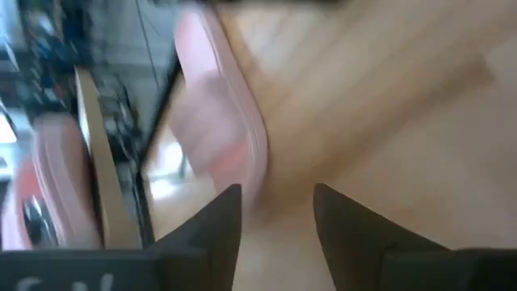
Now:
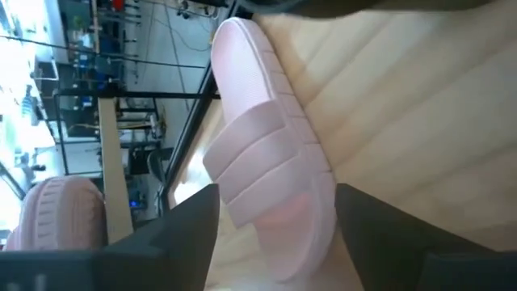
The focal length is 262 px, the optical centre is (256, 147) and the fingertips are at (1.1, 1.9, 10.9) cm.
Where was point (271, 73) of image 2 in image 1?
[220, 50]
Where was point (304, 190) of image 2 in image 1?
[244, 141]
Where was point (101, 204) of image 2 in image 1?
[87, 155]
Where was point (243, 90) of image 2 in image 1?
[199, 61]
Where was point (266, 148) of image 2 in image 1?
[217, 114]
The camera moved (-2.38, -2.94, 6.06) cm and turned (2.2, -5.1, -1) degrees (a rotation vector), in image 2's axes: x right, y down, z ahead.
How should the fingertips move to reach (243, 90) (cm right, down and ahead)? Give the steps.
Same point in image 1: (199, 61)
Lens distortion: small
Corrected for the turn = (199, 61) rotated by (-2.2, 5.1, 1) degrees = (225, 72)
Disparity in x = 225 - 243 = -18 px
Pixels from centre = 225 - 256 = -31 px
Depth = (focal length × move right - pixels from centre × move ahead) / disparity = (262 × (-2.38) - (-31) × 6.06) / (-18) = (-623.56 - (-187.86)) / (-18) = -435.7 / (-18) = 24.2 cm
Right of the camera = (x - centre x) × depth / focal length = (243 - 256) × 24.2 / 262 = -1.2 cm
Down from the camera = (y - centre y) × depth / focal length = (90 - 147) × 24.2 / 262 = -5.3 cm
Offset = (right, down, depth) - fingertips = (-1.2, -5.3, 24.2) - (1.1, 1.9, 10.9) = (-2.3, -7.2, 13.3) cm
Is that point where the fingertips would close? no
